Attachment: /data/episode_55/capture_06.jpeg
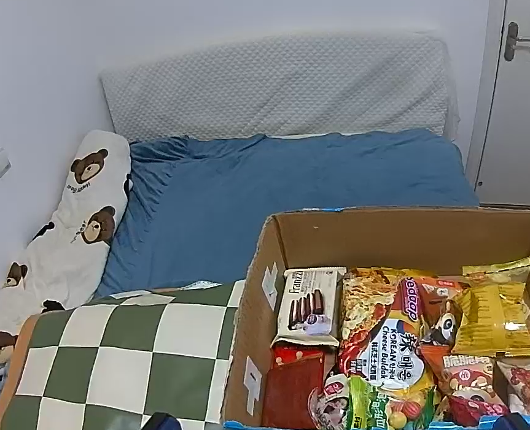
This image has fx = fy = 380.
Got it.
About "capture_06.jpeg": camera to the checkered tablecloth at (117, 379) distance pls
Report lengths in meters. around 0.38 m
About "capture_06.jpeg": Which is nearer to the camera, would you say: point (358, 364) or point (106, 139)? point (358, 364)
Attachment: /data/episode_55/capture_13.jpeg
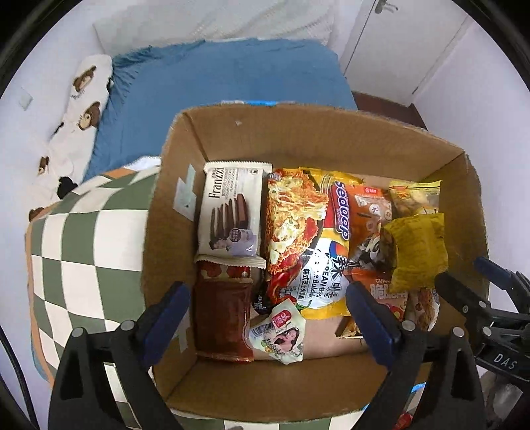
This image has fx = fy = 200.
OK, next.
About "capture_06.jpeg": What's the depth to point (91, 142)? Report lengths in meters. around 1.43 m
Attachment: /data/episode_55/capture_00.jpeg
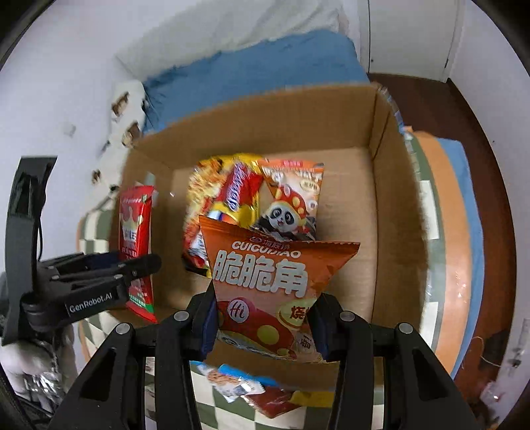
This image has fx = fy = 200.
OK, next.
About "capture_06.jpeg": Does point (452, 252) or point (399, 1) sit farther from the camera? point (399, 1)
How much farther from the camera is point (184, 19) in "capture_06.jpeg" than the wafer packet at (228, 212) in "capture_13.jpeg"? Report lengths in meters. 1.25 m
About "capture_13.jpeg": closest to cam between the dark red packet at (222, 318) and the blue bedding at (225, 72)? the dark red packet
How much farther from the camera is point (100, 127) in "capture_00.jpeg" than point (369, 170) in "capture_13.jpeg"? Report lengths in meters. 0.65 m
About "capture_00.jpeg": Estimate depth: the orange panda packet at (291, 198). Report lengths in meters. around 0.22 m
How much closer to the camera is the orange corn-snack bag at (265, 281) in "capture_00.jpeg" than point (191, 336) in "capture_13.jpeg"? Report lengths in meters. 0.09 m
